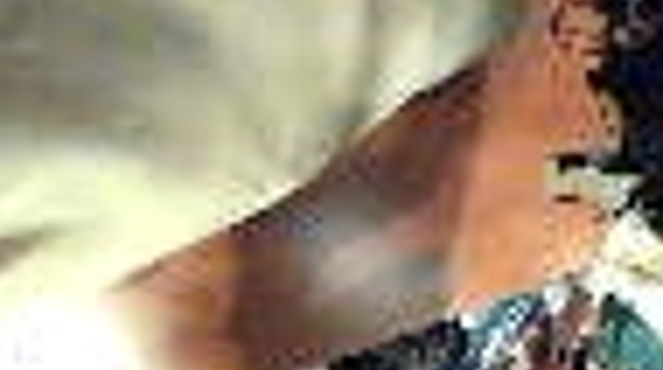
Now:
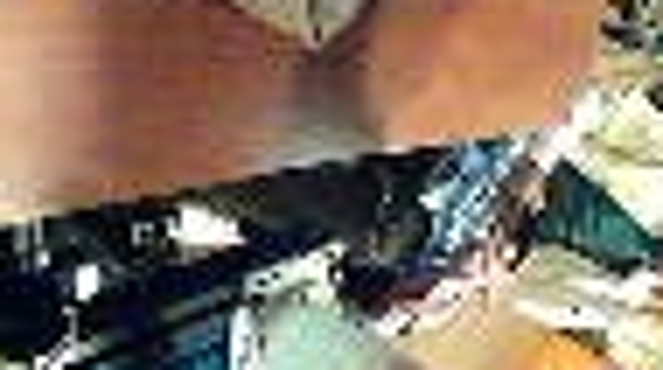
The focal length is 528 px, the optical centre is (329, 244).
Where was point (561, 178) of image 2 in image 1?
[588, 295]
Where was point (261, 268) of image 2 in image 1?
out of view
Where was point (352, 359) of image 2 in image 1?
out of view
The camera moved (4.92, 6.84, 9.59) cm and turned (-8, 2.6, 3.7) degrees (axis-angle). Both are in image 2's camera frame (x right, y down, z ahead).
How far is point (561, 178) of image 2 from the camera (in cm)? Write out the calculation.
Same point in image 1: (588, 295)
Lens distortion: too large to triangulate
Depth by eye: about 115.6 cm
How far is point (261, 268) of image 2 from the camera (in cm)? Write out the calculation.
Same point in image 1: out of view, so can't triangulate
Depth by eye: about 44.6 cm
